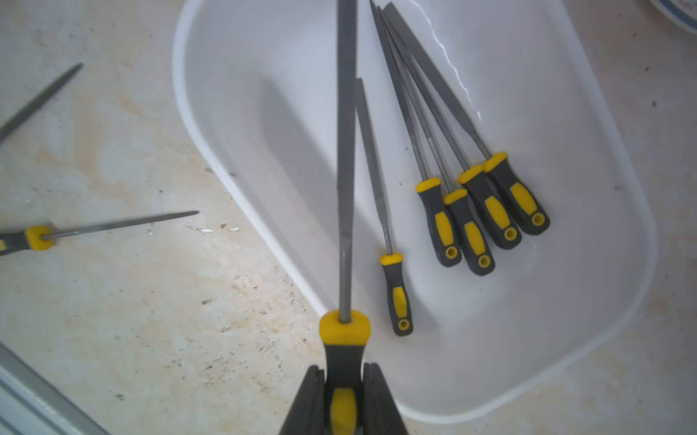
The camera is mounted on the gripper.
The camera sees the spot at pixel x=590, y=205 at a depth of 14.4 cm.
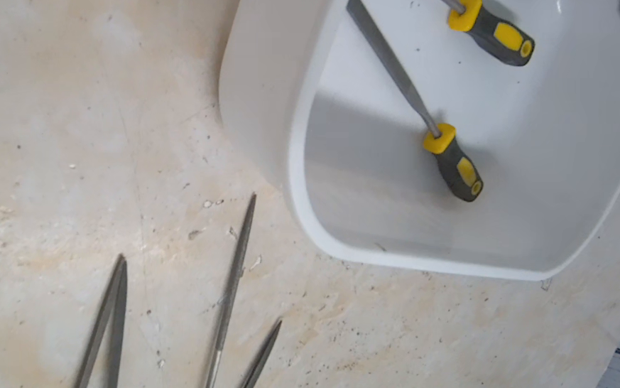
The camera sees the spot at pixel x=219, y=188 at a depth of 21.0 cm.
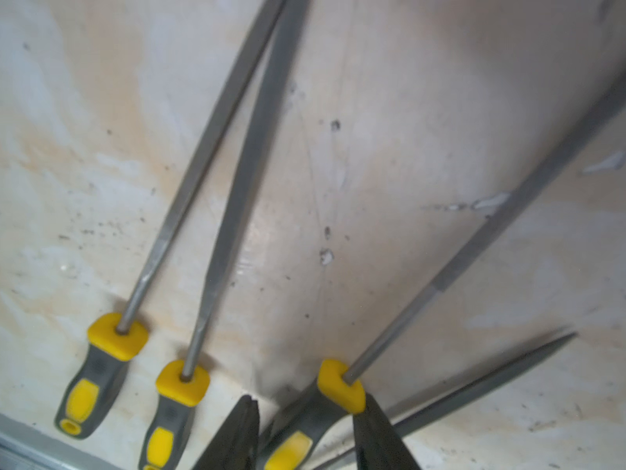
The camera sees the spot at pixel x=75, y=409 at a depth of 9.5 cm.
